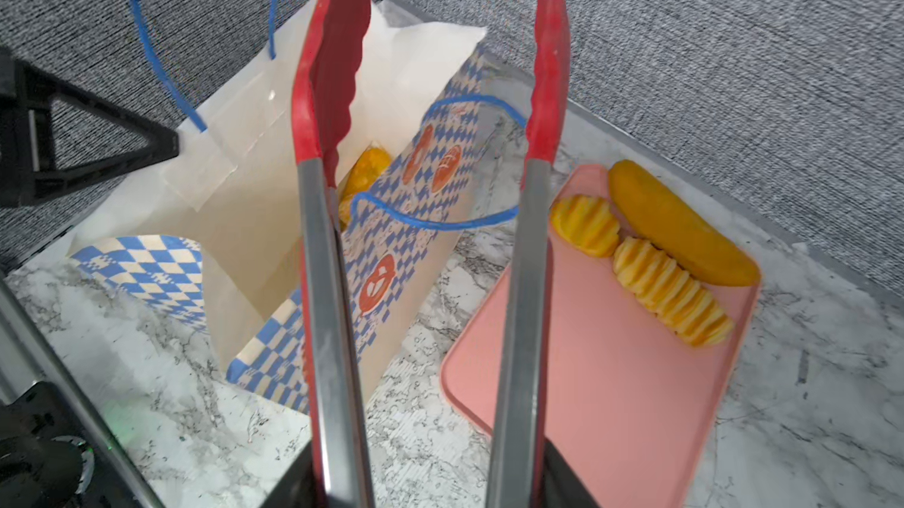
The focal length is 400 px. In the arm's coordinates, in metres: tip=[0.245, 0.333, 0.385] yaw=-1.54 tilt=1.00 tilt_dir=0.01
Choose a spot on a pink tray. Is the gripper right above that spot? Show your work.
Pink tray: pixel (605, 384)
Where the gripper would land: (418, 479)
Error right in the image ≈ 0.214 m
Error up in the image ≈ 0.086 m
Image right, in the arm's axes = (cos(yaw), sin(yaw)) = (cos(-1.54), sin(-1.54)) = (0.031, -1.000)
Image up, in the arm's axes = (-sin(yaw), cos(yaw)) = (1.000, 0.031)
Move = error right × image right + error up × image up = 0.214 × (0.031, -1.000) + 0.086 × (1.000, 0.031) = (0.093, -0.211) m
Target = tip + move = (0.245, 0.333) + (0.093, -0.211) = (0.338, 0.122) m
Length of the move = √(0.093² + (-0.211)²) = 0.231 m
Lined up (within 0.02 m)? 0.231 ≥ 0.02, so no
